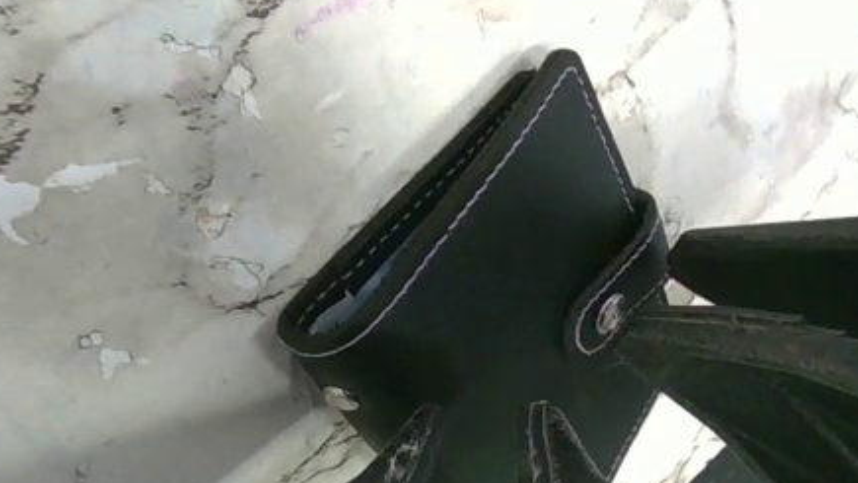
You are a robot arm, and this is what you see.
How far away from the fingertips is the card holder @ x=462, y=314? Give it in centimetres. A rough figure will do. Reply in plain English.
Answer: 2 centimetres in a straight line.
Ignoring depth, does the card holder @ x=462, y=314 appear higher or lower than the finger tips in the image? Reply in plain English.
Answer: The card holder @ x=462, y=314 is higher in the image.
